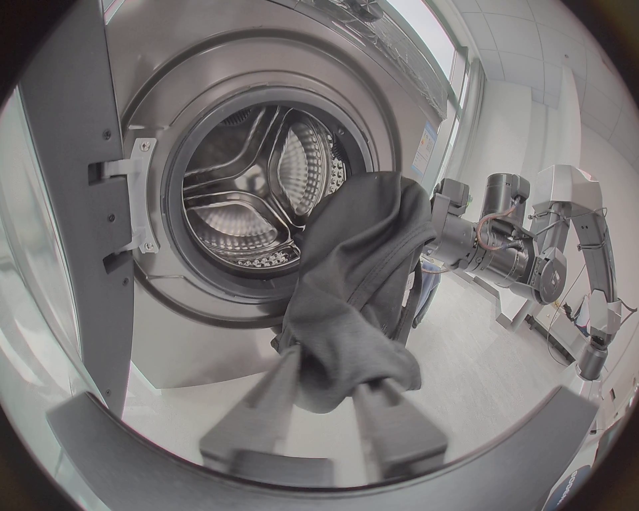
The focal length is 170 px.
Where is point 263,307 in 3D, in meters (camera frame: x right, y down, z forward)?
(-0.102, 0.097, 0.300)

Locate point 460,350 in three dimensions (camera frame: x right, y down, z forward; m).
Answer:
(0.763, 0.520, 0.692)

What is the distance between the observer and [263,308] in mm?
302

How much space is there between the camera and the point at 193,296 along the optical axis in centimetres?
21.9

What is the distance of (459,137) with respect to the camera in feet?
4.598

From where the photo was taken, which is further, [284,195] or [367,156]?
[284,195]

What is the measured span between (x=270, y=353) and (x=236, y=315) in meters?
0.175

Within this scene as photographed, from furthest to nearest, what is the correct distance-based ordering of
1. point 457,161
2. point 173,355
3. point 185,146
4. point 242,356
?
point 457,161
point 242,356
point 173,355
point 185,146

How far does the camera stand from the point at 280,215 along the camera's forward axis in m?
0.550

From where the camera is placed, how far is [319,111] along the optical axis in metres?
0.182

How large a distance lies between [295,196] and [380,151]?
34.3 centimetres

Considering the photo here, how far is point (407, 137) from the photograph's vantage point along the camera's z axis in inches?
10.38

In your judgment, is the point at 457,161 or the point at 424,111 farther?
the point at 457,161

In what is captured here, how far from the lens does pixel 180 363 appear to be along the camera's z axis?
0.253m

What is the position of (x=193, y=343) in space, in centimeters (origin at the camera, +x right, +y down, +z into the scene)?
(-22.8, 16.1, 24.8)

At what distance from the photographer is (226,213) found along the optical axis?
0.447m

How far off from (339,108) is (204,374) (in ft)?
1.874

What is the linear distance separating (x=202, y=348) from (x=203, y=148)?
0.453m

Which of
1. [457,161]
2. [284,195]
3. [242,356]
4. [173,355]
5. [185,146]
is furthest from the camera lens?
[457,161]

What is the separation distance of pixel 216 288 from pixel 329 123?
293 millimetres

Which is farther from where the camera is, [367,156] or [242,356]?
[242,356]

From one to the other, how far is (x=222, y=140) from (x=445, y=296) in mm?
1735

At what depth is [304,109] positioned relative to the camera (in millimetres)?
181
